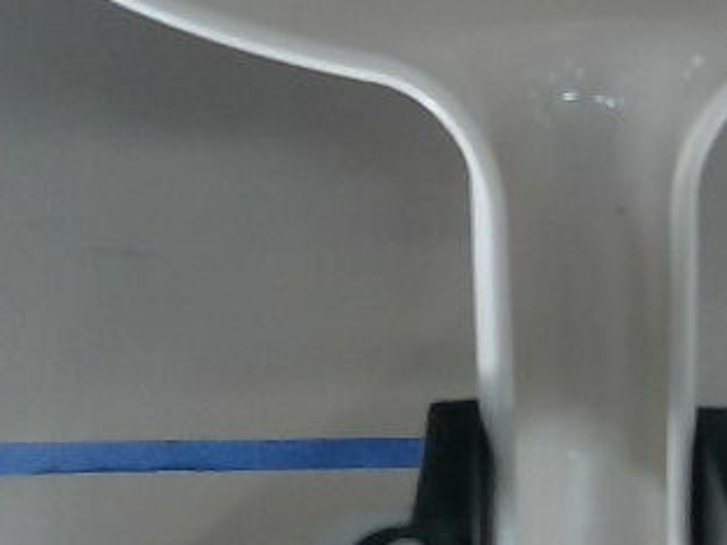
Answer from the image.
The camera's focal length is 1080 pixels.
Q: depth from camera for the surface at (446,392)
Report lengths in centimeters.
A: 25.5
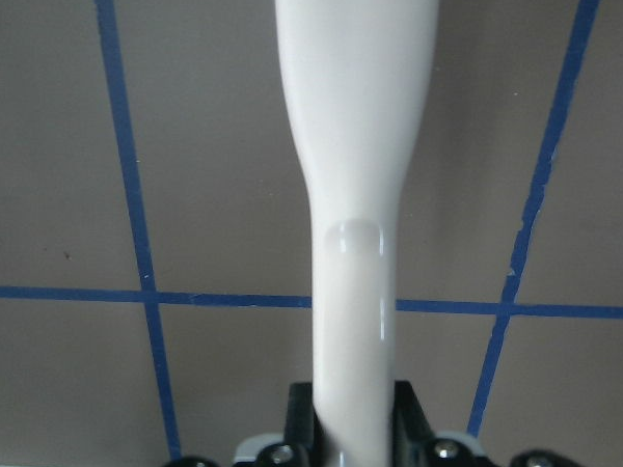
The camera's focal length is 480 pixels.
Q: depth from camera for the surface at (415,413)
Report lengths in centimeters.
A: 13.4
